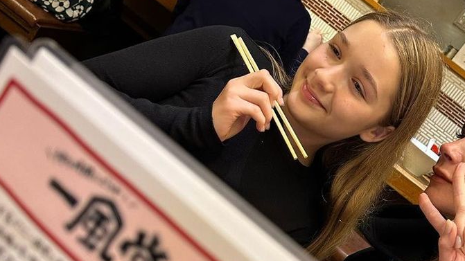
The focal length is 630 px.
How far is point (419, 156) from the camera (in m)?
4.293
